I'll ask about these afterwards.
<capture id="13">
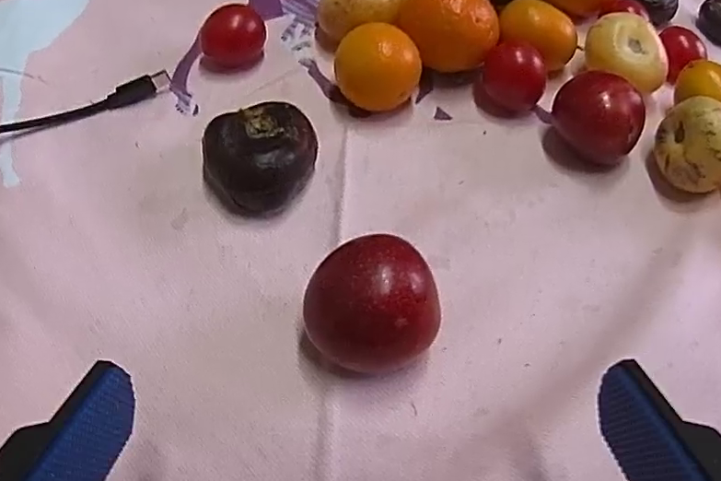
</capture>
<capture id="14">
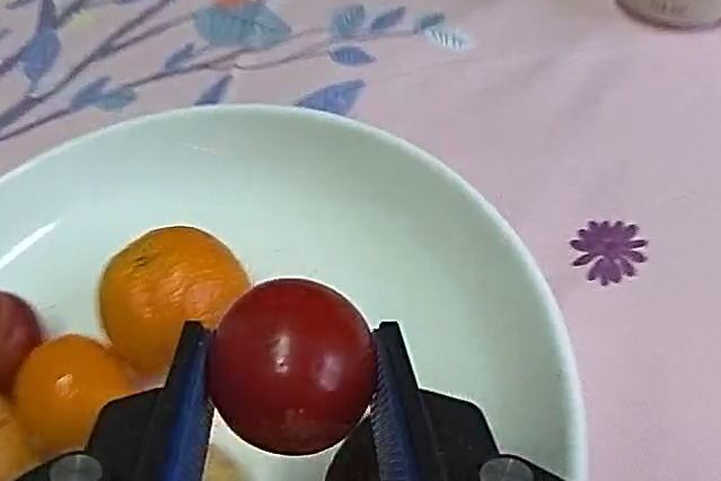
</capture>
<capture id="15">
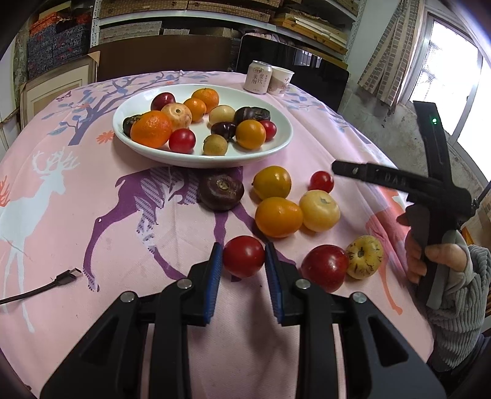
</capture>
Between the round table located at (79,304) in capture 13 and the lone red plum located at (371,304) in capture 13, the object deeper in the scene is the round table.
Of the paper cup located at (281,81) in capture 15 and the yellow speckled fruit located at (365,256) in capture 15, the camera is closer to the yellow speckled fruit.
